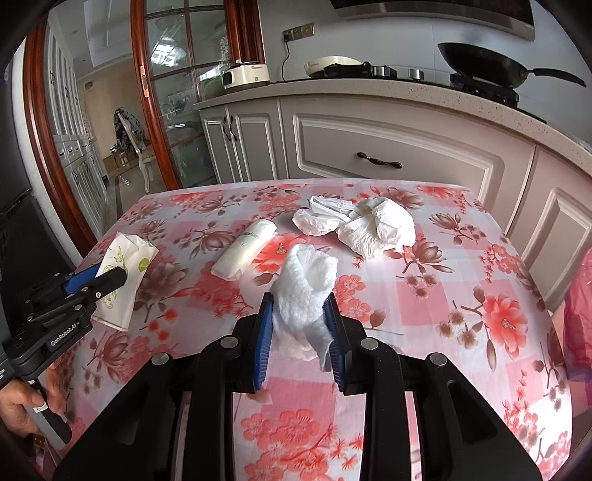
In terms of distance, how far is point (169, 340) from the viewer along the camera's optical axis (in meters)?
0.20

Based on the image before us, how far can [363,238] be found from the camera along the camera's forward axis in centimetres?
24.5

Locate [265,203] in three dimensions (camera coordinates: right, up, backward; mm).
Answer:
(-56, 72, -389)

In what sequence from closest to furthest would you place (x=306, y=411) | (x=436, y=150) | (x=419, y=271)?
(x=306, y=411), (x=419, y=271), (x=436, y=150)

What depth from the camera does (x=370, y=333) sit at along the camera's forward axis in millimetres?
190

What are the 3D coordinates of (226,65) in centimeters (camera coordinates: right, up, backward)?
(-51.8, 131.3, -123.3)

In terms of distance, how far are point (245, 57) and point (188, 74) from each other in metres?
0.44

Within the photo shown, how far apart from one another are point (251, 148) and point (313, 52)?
746 mm

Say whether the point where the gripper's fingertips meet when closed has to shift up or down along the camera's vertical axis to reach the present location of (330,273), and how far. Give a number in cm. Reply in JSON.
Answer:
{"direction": "up", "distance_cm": 2.4}

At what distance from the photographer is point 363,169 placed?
1.937 feet

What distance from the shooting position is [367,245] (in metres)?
0.25

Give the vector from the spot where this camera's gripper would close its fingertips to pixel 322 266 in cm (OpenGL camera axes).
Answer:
(1.0, 2.6, 2.7)

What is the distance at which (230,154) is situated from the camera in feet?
3.61

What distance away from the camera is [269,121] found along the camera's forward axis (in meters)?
0.76

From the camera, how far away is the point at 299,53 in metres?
1.03

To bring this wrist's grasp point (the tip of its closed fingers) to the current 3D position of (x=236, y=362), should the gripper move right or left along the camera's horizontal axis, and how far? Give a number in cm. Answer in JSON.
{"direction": "left", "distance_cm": 2.3}

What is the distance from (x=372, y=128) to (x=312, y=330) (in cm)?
55.1

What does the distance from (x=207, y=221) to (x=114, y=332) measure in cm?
23.7

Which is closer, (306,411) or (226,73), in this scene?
(306,411)

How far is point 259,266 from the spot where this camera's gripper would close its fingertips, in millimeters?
151

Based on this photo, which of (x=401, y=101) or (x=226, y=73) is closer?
(x=401, y=101)

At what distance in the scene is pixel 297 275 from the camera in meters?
0.10

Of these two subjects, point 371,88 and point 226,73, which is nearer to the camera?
point 371,88

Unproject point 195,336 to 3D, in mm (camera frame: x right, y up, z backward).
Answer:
(-103, -93, -203)

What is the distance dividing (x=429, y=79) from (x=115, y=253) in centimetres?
115.2

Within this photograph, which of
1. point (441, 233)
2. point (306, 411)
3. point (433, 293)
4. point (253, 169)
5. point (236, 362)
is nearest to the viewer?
point (236, 362)
